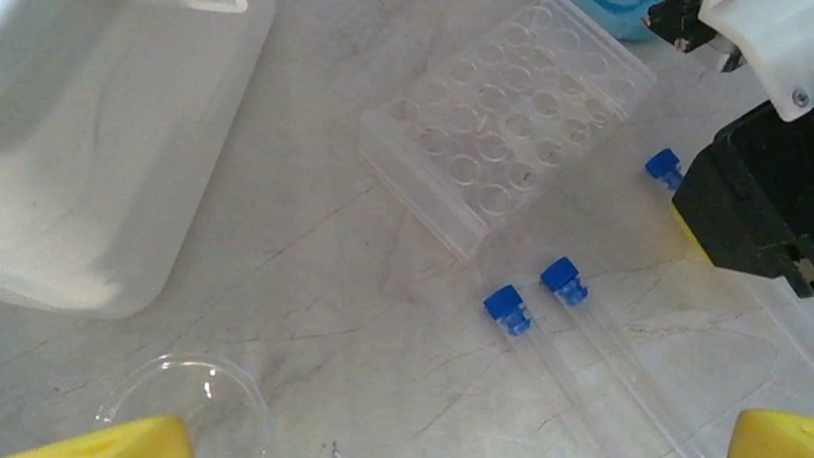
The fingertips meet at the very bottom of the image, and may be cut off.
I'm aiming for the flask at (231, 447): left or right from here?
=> The answer is left.
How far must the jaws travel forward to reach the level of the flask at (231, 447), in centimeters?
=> Roughly 9.2 cm ahead of the tips.
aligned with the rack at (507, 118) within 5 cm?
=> Yes.
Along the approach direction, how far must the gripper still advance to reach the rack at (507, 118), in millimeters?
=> 192 mm ahead.
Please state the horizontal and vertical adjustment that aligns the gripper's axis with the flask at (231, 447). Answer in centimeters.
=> Shift 8.7 cm left and 10.0 cm down.
